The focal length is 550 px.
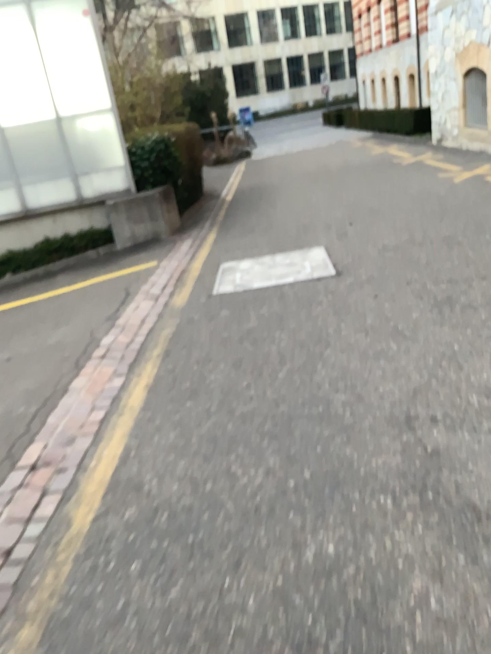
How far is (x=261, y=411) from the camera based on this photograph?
9.23 ft

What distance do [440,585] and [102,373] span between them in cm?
255

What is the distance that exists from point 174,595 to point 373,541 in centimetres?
68

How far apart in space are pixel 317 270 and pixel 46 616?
11.8ft

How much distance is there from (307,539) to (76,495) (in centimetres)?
106

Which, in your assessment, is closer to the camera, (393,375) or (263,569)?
(263,569)

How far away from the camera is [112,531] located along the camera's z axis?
2.14 metres

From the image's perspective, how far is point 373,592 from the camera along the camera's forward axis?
1.64m

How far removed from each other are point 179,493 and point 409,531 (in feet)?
3.06

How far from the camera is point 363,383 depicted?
288 centimetres

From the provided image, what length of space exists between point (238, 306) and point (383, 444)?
2.25 meters

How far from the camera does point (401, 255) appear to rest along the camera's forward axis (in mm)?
4859

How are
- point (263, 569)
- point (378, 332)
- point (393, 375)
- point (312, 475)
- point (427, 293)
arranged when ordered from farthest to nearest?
point (427, 293) → point (378, 332) → point (393, 375) → point (312, 475) → point (263, 569)

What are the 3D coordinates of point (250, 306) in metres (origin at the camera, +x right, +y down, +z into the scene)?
(0.05, -0.10, 4.35)

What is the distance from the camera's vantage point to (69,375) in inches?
144

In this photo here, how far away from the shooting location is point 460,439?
89.1 inches

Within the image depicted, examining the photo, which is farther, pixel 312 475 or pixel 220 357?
pixel 220 357

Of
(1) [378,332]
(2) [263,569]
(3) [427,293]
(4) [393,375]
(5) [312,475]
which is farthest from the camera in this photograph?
(3) [427,293]

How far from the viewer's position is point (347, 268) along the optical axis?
15.7ft

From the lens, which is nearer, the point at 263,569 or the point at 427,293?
the point at 263,569

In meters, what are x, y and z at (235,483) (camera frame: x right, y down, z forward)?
(-0.04, 0.68, 2.29)

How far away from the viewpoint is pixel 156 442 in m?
2.72

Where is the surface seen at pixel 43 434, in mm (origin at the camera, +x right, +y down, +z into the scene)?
(-1075, 613, 2957)
